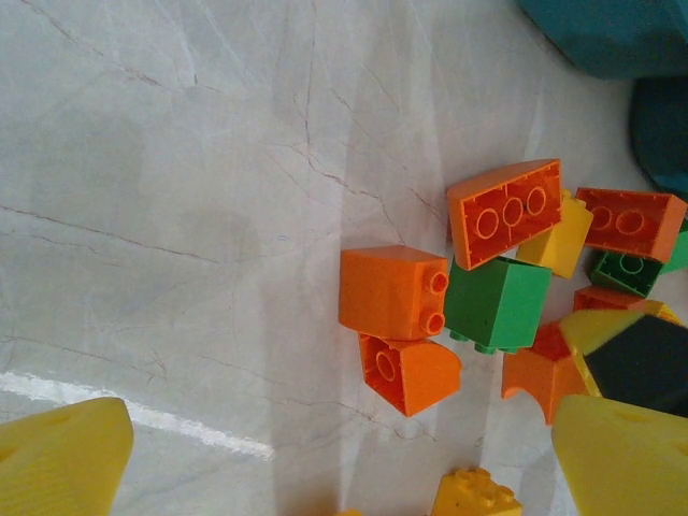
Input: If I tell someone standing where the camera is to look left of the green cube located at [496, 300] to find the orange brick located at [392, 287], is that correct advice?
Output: yes
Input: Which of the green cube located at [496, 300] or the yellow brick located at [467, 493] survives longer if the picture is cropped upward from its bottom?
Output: the green cube
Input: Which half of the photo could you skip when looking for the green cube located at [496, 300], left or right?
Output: left
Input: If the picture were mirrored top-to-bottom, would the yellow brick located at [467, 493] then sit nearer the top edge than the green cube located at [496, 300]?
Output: yes
